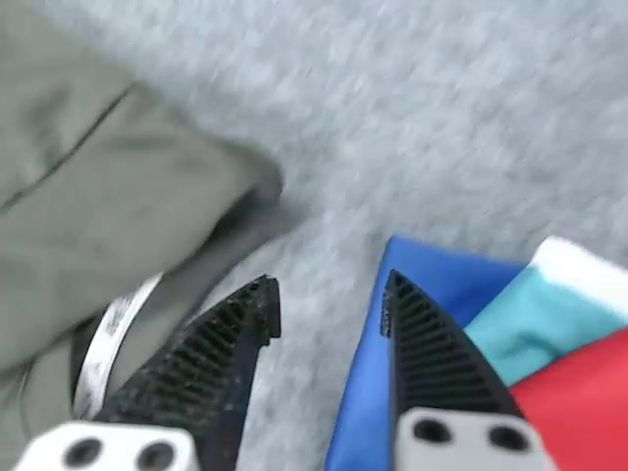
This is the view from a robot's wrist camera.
What is the distance between the camera and the white label located at (113, 339)?
6.7 inches.
How far off is the spot at (390, 169) from whoever took this picture?
6.8 inches.
distance from camera to the spot at (462, 217)?
7.0 inches.
How much is the distance from the white label located at (113, 339) to the spot at (591, 47)?
8.5 inches.
Judging from the image, how far is the spot at (49, 73) from the spot at (390, 169)?
5.1 inches.
